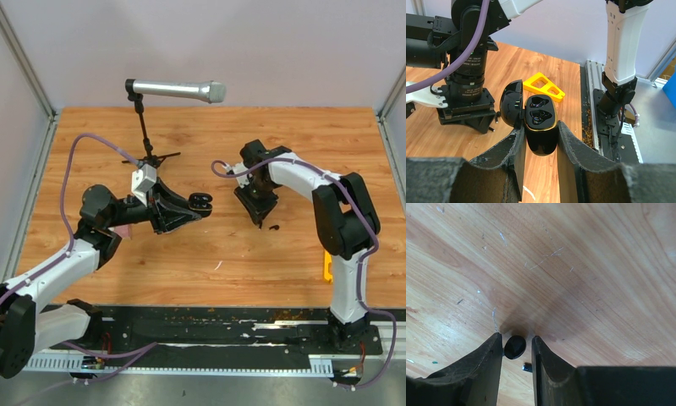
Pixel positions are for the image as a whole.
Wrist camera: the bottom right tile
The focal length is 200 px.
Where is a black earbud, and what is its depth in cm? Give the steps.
Location: (514, 347)
Opposite edges: (505, 356), (524, 338)
Size in pixels = √((524 - 505)² + (356 - 338)²) = 26 px
Physical size ≈ 2.0 cm
Distance from the camera = focal length × physical size / size in pixels = 200 × 2.0 / 26 = 15.4 cm
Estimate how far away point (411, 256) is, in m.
0.12
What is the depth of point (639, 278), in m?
0.11
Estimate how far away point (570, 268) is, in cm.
11.1
